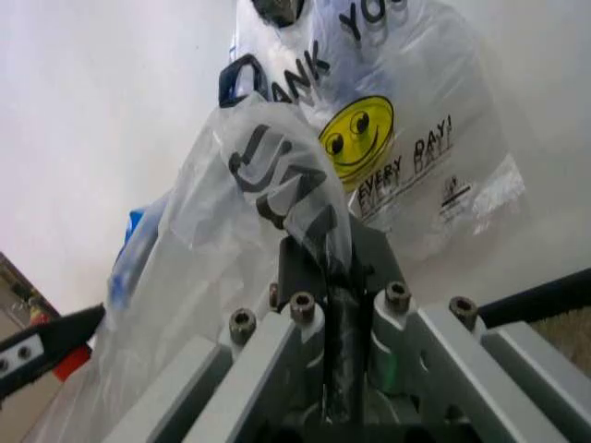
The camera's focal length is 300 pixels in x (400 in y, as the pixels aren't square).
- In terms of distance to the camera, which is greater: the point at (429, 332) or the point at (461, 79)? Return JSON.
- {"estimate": "point at (461, 79)"}
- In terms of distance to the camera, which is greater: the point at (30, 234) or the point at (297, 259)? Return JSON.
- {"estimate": "point at (30, 234)"}
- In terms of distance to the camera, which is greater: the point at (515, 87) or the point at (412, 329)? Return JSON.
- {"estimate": "point at (515, 87)"}
